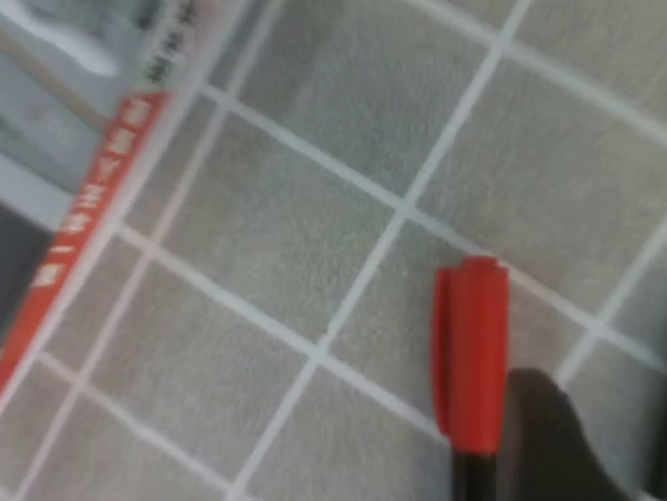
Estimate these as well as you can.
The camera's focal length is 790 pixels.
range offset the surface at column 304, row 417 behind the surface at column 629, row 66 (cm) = 3
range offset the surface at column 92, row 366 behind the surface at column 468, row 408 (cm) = 4
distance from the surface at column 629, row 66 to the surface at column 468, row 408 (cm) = 8
